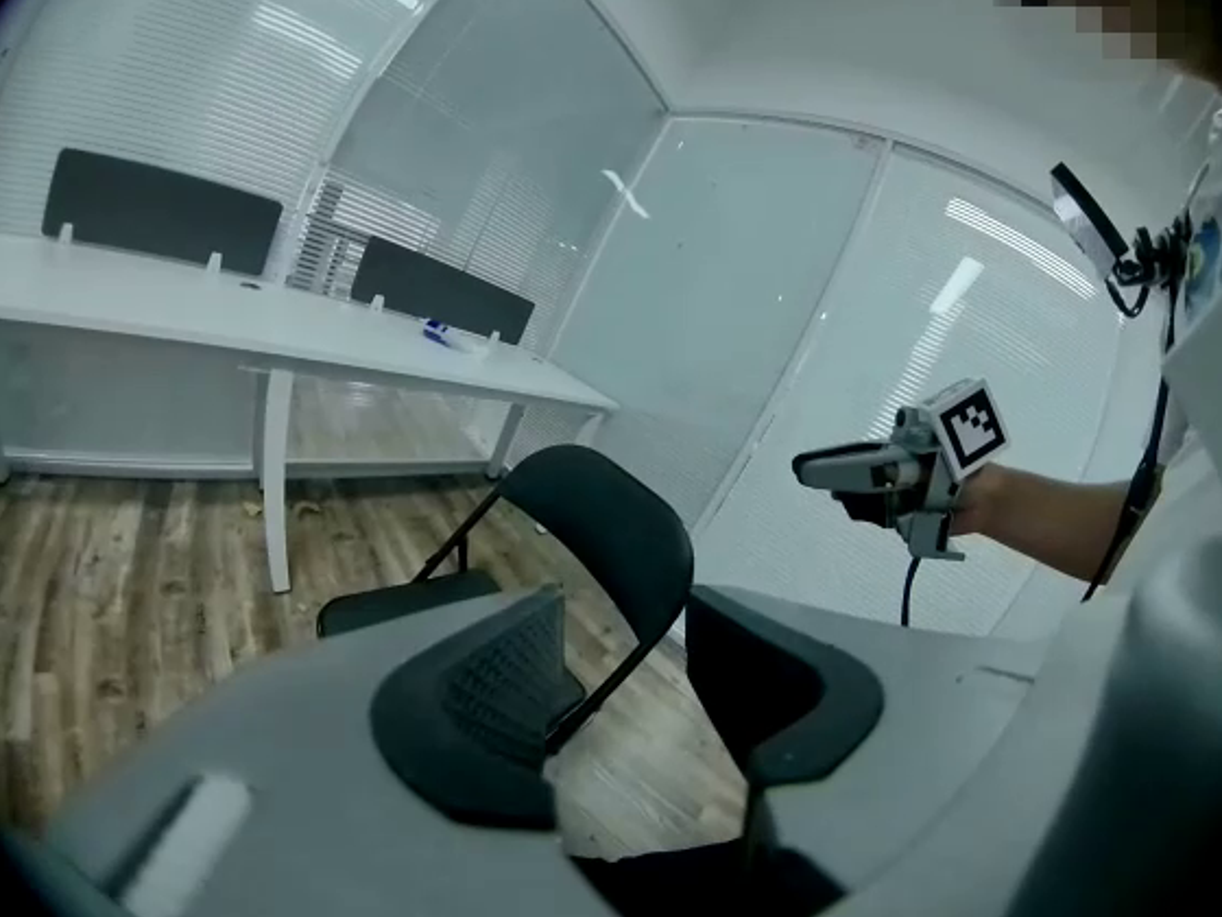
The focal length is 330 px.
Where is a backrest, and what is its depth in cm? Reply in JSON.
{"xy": [612, 522], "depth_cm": 58.0}
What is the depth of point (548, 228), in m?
1.37
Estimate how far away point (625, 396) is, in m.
1.48
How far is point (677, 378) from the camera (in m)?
1.35
